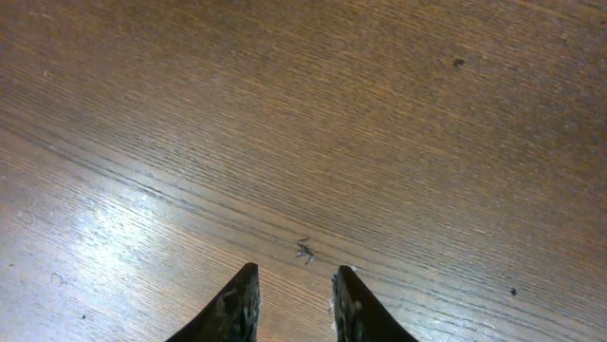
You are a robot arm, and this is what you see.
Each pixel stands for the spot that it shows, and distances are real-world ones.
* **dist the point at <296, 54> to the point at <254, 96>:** 3.1 cm
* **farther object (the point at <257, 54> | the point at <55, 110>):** The point at <55, 110>
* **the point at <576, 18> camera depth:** 13.3 cm
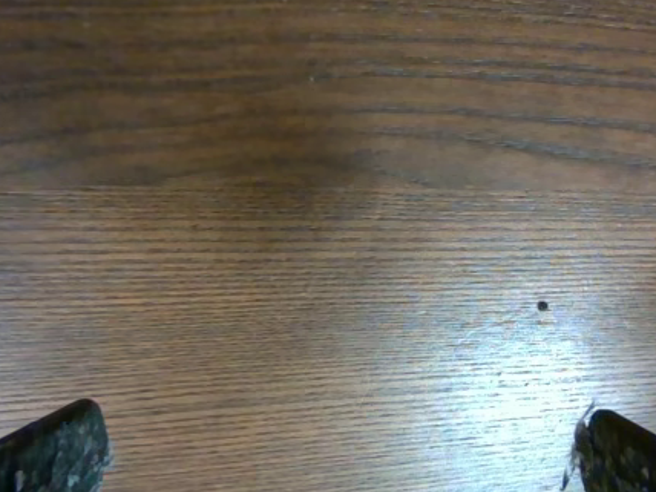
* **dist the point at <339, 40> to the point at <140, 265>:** 7.4 cm
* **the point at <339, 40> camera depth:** 12.1 cm
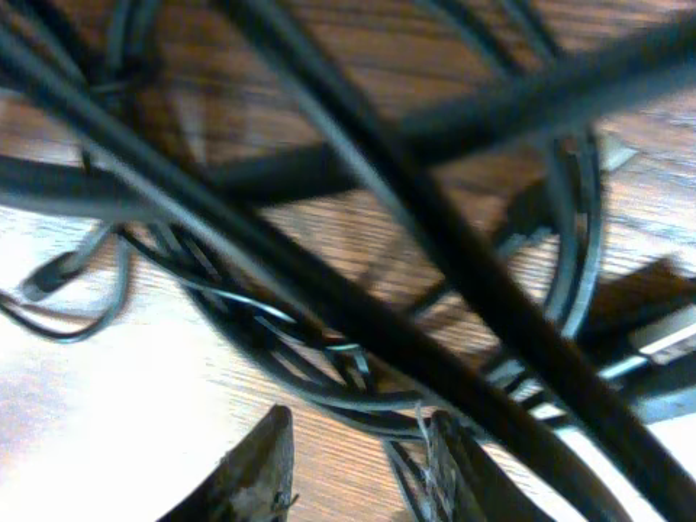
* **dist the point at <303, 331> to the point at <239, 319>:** 1.9 cm
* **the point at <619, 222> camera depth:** 9.2 cm
